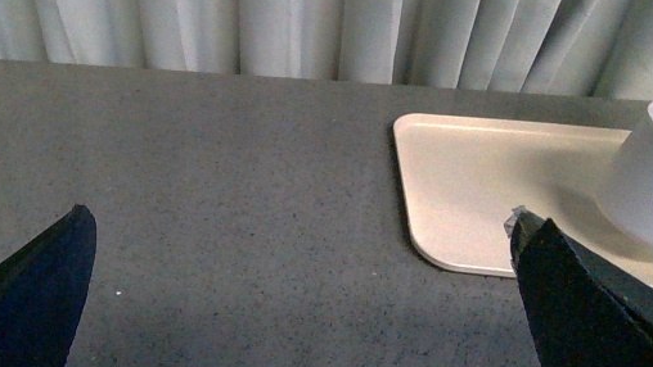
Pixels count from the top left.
fingertips to the mug	38.7 centimetres.
